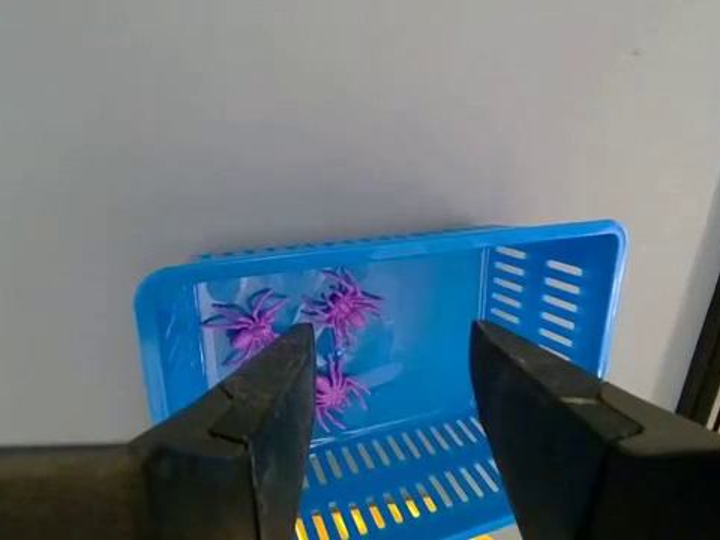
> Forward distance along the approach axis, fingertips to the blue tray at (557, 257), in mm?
75
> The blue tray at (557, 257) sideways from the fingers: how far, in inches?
2.7 to the right
